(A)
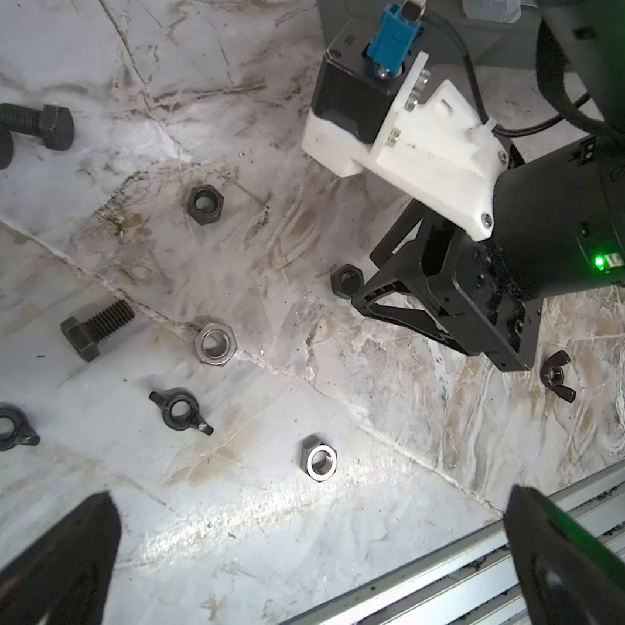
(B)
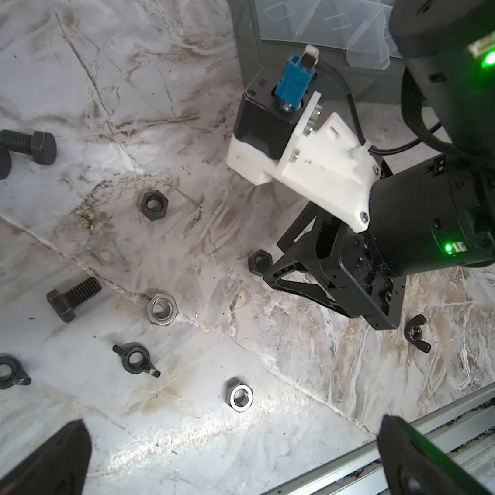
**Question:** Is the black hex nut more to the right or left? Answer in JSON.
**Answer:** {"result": "left"}

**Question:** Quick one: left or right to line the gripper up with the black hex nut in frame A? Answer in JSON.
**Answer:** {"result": "left"}

